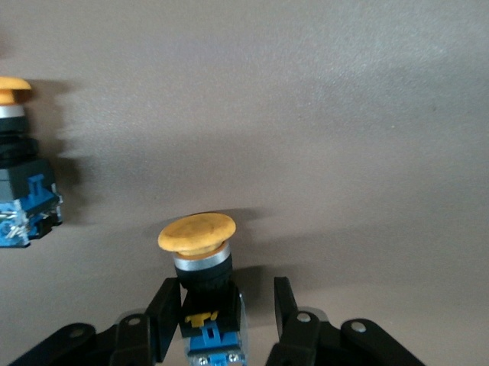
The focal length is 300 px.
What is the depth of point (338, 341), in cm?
10.7
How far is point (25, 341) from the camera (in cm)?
18.6
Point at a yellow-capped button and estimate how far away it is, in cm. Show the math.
Pixel: (197, 234)
Edge pixels: (158, 242), (235, 227)
Apparent span = √((235 - 158)² + (242 - 227)²) = 78 px
Physical span ≈ 3.7 cm
Distance from the camera = focal length × physical span / apparent span = 300 × 3.7 / 78 = 14.2 cm
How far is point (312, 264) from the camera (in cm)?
17.1
